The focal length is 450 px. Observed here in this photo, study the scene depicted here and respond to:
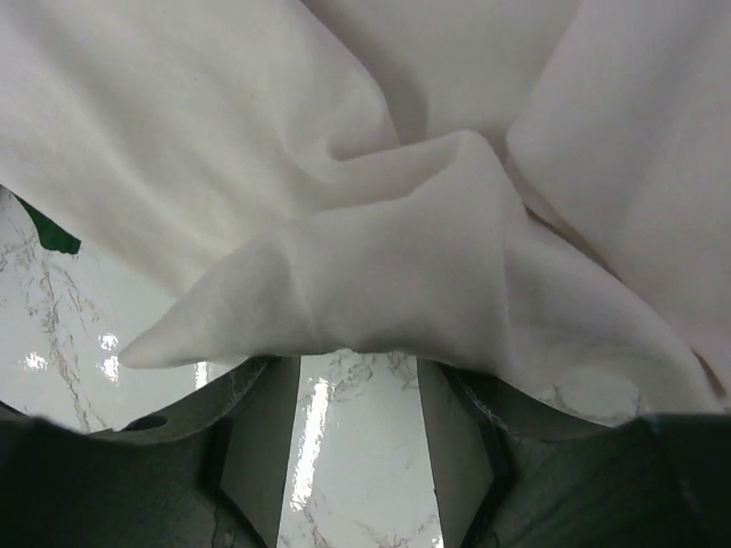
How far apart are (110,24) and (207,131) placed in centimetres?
4.8

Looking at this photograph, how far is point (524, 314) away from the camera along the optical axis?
11.7 cm

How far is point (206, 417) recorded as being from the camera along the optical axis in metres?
0.078

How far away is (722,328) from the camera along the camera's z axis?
119mm

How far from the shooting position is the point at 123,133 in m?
0.160

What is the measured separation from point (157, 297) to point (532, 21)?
17.3 cm

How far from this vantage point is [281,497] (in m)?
0.114

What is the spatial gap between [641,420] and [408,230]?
0.251ft

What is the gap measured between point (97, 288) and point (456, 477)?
188mm

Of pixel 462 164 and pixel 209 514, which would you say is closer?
pixel 209 514

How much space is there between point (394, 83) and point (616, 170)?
6.6 cm

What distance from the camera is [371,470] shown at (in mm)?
180

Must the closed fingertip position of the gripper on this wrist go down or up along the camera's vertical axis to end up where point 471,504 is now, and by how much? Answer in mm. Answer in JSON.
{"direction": "down", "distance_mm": 18}

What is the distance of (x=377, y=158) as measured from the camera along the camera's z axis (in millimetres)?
124

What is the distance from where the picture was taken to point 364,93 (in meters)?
0.123

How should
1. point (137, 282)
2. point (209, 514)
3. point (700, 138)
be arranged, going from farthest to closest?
point (137, 282)
point (700, 138)
point (209, 514)

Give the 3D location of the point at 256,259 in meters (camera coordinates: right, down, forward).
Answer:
(-0.026, -0.004, 0.110)

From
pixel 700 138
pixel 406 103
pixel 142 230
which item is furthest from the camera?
pixel 142 230

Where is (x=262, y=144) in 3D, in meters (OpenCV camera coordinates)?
(-0.034, -0.043, 0.148)

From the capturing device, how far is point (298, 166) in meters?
0.138

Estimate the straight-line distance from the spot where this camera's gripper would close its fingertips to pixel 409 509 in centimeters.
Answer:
8.3

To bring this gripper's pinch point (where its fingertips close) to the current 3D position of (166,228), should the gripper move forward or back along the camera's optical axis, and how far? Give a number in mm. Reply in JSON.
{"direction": "forward", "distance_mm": 21}

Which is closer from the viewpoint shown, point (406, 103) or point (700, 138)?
point (700, 138)

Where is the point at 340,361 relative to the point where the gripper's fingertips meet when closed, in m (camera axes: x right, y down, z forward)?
(-0.007, 0.012, 0.019)

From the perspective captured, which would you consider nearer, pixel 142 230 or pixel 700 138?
pixel 700 138

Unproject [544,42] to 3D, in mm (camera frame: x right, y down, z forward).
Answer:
(47, -60, 114)
